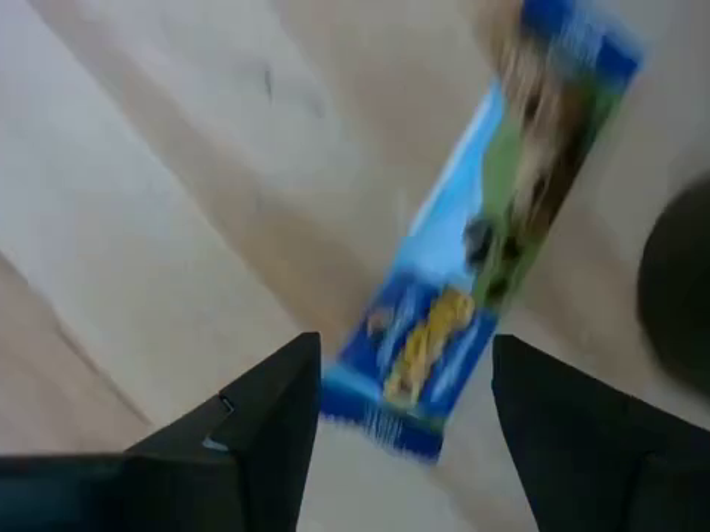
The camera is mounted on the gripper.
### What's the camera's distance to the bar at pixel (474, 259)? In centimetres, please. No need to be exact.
12

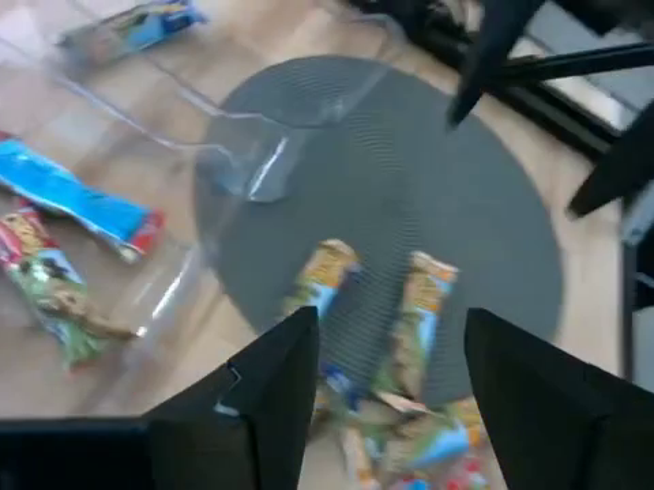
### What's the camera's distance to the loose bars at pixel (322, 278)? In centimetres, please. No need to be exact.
34

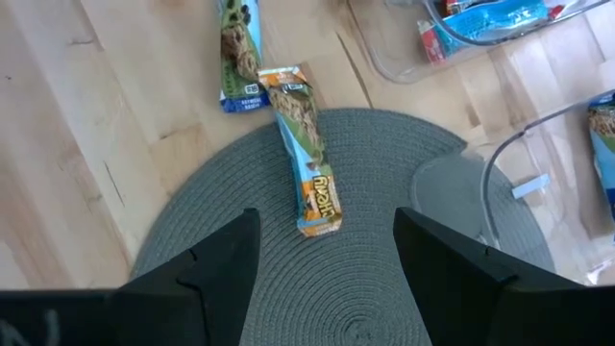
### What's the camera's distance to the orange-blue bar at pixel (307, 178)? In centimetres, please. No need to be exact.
24

